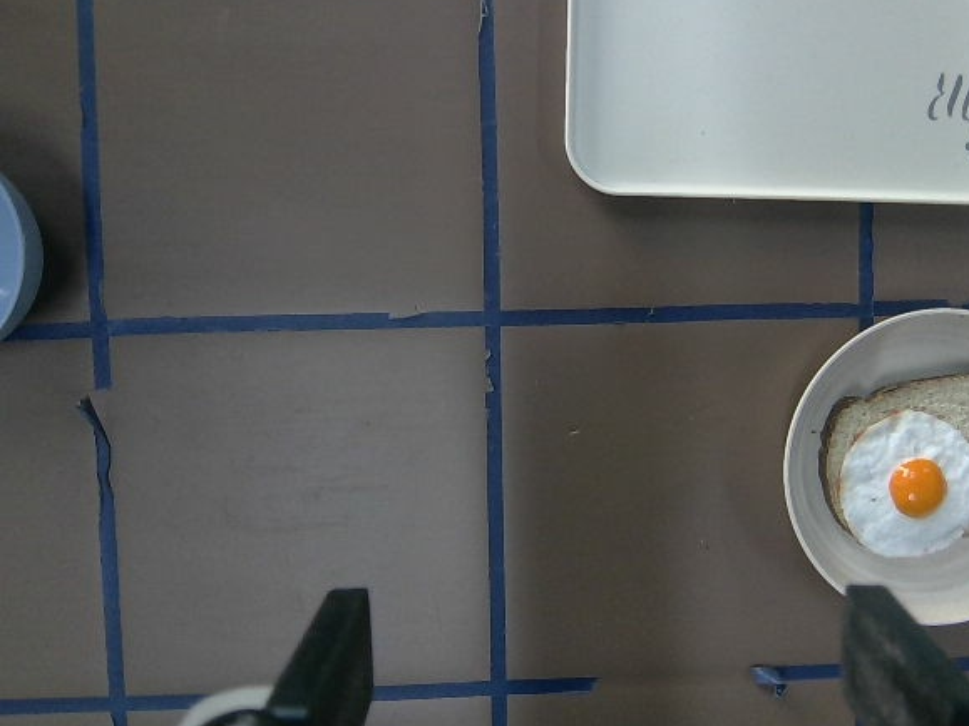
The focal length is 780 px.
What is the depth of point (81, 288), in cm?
47.2
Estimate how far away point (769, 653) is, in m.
0.505
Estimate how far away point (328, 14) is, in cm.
47.1
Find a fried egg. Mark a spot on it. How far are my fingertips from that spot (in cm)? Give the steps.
Where the fingertips would meet: at (600, 607), depth: about 16.0 cm
Fried egg: at (912, 475), depth: about 47.1 cm
Forward = object depth - fingertip depth = 47.1 - 16.0 = 31.1 cm
Right of the fingertips: about 21.4 cm
Down from the fingertips: about 3.2 cm
Total distance = sqrt(forward^2 + right^2 + down^2) = sqrt(31.1^2 + 21.4^2 + 3.2^2) = 37.9 cm
